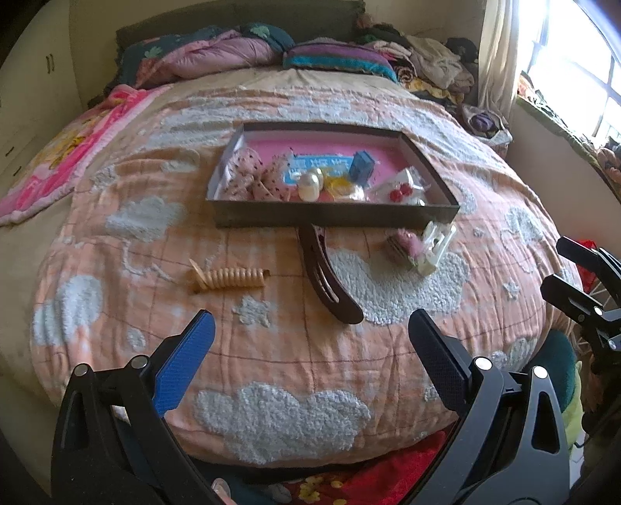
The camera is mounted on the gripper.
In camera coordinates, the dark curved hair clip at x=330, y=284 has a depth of 20.8cm.
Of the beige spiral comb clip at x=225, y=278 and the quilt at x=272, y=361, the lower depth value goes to the quilt.
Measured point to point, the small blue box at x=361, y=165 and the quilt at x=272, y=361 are 25.3cm apart.
